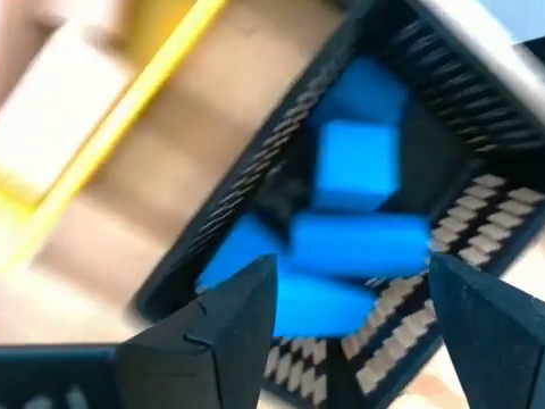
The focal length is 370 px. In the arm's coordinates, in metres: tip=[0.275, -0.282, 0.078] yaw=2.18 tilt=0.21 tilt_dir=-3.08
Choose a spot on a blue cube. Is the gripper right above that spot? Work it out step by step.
Blue cube: pixel (357, 163)
Where the gripper would land: (337, 237)
Gap right in the picture ≈ 0.009 m
Gap up in the picture ≈ 0.028 m
Picture right, in the arm's axes = (cos(yaw), sin(yaw)) = (cos(2.18), sin(2.18)) = (-0.572, 0.820)
Picture up, in the arm's axes = (-sin(yaw), cos(yaw)) = (-0.820, -0.572)
Move = gap right × picture right + gap up × picture up = 0.009 × (-0.572, 0.820) + 0.028 × (-0.820, -0.572) = (-0.028, -0.009) m
Target = tip + move = (0.275, -0.282) + (-0.028, -0.009) = (0.247, -0.291) m
Length of the move = √((-0.028)² + (-0.009)²) = 0.029 m
Lined up (within 0.02 m)? 0.029 ≥ 0.02, so no
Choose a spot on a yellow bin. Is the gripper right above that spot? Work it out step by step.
Yellow bin: pixel (1, 226)
Where the gripper would land: (337, 237)
Gap right in the picture ≈ -0.116 m
Gap up in the picture ≈ 0.009 m
Picture right, in the arm's axes = (cos(yaw), sin(yaw)) = (cos(2.18), sin(2.18)) = (-0.572, 0.820)
Picture up, in the arm's axes = (-sin(yaw), cos(yaw)) = (-0.820, -0.572)
Move = gap right × picture right + gap up × picture up = -0.116 × (-0.572, 0.820) + 0.009 × (-0.820, -0.572) = (0.059, -0.100) m
Target = tip + move = (0.275, -0.282) + (0.059, -0.100) = (0.334, -0.382) m
Length of the move = √(0.059² + (-0.100)²) = 0.116 m
Lined up (within 0.02 m)? 0.116 ≥ 0.02, so no
